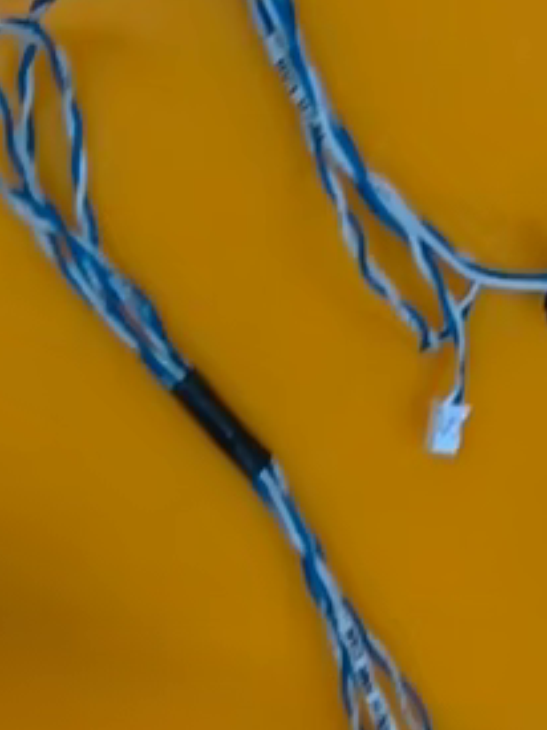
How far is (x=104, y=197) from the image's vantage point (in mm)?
165

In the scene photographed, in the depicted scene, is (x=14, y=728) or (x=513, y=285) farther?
(x=14, y=728)

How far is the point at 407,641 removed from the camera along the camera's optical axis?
0.179 m

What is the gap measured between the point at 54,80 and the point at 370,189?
0.162ft

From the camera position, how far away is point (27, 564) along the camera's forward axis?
0.177m

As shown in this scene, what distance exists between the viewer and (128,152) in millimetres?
164

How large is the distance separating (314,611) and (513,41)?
0.320ft

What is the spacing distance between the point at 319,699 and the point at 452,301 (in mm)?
73

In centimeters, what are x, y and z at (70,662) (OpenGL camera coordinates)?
(-3.5, -5.1, -18.0)

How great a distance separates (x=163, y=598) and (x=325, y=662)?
3.0 centimetres

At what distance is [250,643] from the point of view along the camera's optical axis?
0.587 ft

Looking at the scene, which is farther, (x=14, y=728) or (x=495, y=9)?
(x=14, y=728)

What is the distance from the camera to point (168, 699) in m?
0.181

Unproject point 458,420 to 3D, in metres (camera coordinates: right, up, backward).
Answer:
(0.030, -0.009, -0.167)

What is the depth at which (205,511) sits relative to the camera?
0.572 feet

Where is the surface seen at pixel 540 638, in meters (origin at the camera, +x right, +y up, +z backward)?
(0.047, -0.048, -0.178)

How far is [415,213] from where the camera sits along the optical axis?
0.165 metres

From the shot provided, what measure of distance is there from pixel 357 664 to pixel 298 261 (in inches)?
2.75

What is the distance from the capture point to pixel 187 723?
182 millimetres

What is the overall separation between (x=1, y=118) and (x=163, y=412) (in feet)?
0.166
